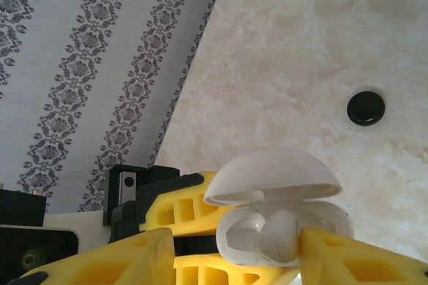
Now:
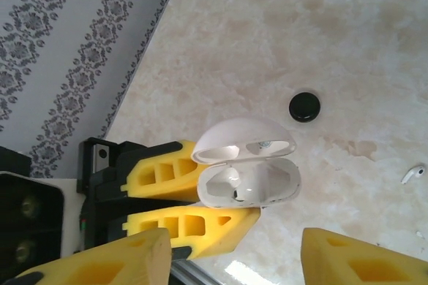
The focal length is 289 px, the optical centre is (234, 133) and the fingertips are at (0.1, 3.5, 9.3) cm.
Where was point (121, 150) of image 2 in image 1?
[149, 178]
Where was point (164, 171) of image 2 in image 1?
[185, 209]
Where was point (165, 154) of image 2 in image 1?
[185, 188]
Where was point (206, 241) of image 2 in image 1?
out of view
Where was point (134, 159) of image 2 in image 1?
[153, 194]
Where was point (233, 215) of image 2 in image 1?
[262, 274]
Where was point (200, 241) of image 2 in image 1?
out of view
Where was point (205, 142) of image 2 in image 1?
[216, 186]
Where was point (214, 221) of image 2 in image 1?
[240, 278]
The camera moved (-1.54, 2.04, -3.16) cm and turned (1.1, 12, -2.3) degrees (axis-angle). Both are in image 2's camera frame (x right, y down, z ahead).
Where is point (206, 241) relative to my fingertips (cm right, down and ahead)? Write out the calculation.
Match in image 1: out of view, so can't triangulate
Depth ≈ 13.5 cm
Right of the camera = (x − centre x) × depth / focal length = (206 − 234) × 13.5 / 289 = -1.3 cm
Down from the camera = (y − centre y) × depth / focal length = (241 − 133) × 13.5 / 289 = 5.0 cm
From the fingertips = (right, down, depth) − fingertips = (-1.3, 5.0, 13.5) − (0.1, 3.5, 9.3) = (-1.4, 1.5, 4.2) cm
Would closing now pinch that exact spot? no
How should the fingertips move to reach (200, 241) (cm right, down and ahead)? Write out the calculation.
Match in image 1: out of view, so can't triangulate
Depth ≈ 13.6 cm
Right of the camera = (x − centre x) × depth / focal length = (200 − 234) × 13.6 / 289 = -1.6 cm
Down from the camera = (y − centre y) × depth / focal length = (241 − 133) × 13.6 / 289 = 5.1 cm
From the fingertips = (right, down, depth) − fingertips = (-1.6, 5.1, 13.6) − (0.1, 3.5, 9.3) = (-1.7, 1.6, 4.3) cm
Would closing now pinch that exact spot? no
